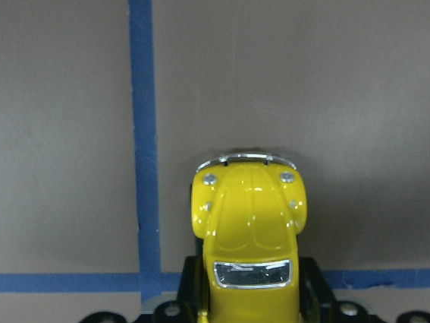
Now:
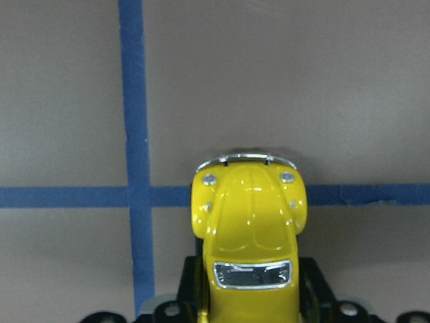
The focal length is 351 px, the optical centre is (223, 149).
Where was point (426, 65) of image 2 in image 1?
[424, 143]
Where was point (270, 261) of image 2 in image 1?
moved
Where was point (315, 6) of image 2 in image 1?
[317, 90]
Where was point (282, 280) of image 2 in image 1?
moved
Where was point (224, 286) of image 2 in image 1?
moved
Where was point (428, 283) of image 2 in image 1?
out of view
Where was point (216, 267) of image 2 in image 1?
moved
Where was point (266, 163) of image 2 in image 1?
moved
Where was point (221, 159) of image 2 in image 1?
moved
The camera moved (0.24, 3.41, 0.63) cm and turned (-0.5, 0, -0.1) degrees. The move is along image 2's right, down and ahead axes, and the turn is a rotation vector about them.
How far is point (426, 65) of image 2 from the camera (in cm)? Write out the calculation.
In image 1: (424, 143)
Lens distortion: small
Corrected for the turn = (424, 143) rotated by (0.5, 0, 0.1) degrees = (424, 140)
Parallax in y = 140 - 65 = 75 px
Pixels from centre = 140 - 149 = -9 px
Depth = (focal length * move down - pixels from centre * move ahead) / parallax = (351 * 3.41 - (-9) * 0.63) / 75 = (1196.91 - (-5.67)) / 75 = 1202.58 / 75 = 16.0 cm
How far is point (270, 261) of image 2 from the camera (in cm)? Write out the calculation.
In image 1: it moved, so can't triangulate
Estimated depth ~ 13.0 cm
